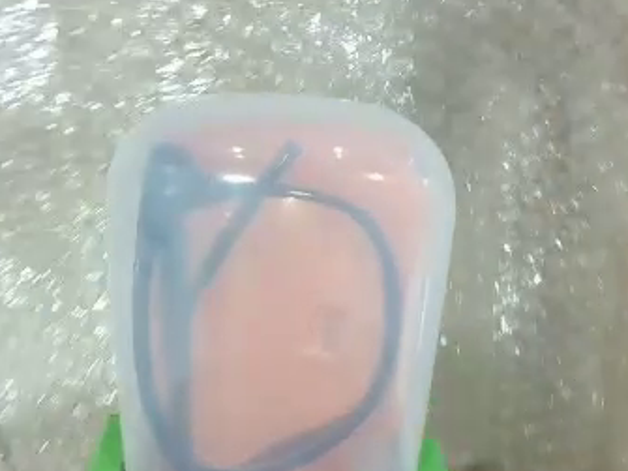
Where along the depth axis is point (x=124, y=10), counting from the camera? Reply in plain English.
Roughly 18.5 centimeters.
Estimate how far from the lens point (x=510, y=348) is. Reply in plain English.
It's about 22.9 centimeters away.
distance from camera to point (x=462, y=177)? Reply in plain English.
It's 20.7 centimeters away.
